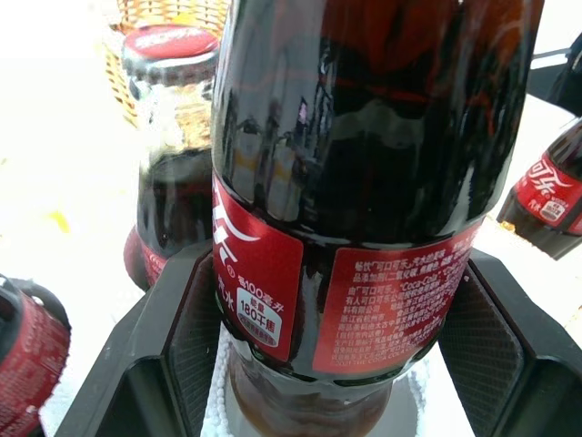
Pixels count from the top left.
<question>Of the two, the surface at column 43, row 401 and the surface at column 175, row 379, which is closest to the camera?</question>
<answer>The surface at column 175, row 379</answer>
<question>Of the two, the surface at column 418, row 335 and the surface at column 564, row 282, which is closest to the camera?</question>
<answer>The surface at column 418, row 335</answer>
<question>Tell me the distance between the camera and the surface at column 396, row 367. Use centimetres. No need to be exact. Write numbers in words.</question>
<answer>Seven centimetres</answer>
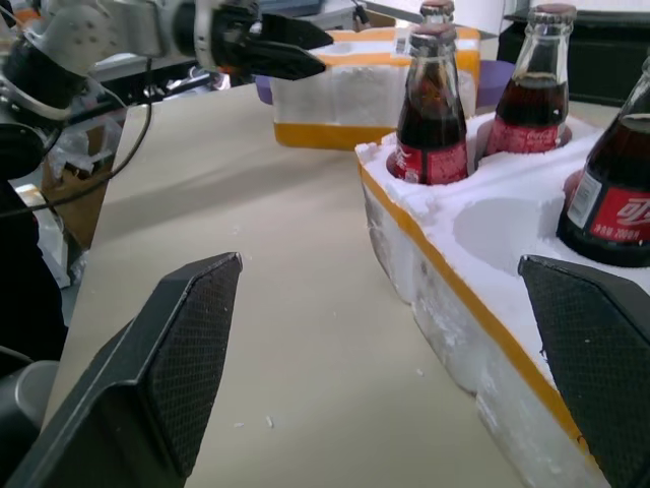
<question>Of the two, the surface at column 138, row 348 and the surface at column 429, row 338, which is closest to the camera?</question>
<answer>The surface at column 138, row 348</answer>
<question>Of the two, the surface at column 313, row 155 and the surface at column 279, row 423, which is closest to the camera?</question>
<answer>The surface at column 279, row 423</answer>
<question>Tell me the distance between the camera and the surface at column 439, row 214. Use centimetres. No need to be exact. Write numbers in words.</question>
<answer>Twenty-four centimetres</answer>
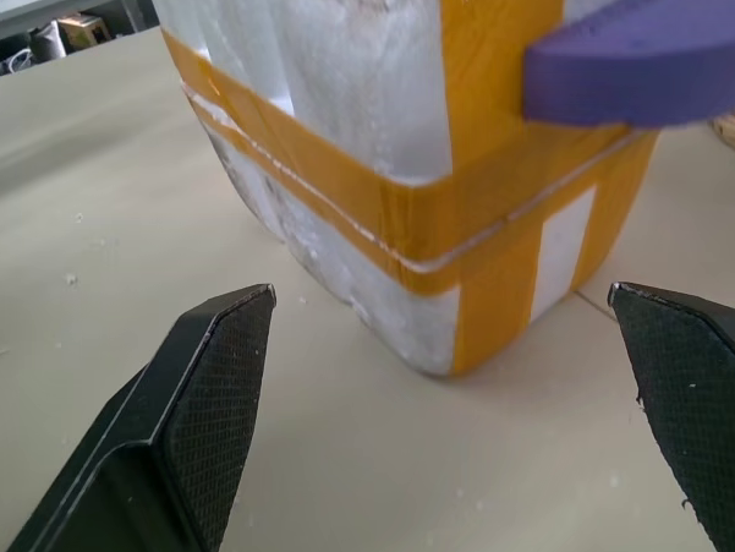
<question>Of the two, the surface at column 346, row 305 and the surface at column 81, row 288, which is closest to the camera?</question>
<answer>The surface at column 346, row 305</answer>
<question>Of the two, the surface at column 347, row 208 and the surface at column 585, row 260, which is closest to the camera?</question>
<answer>The surface at column 347, row 208</answer>
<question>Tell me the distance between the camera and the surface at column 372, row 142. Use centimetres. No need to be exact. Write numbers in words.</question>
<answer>Thirteen centimetres</answer>
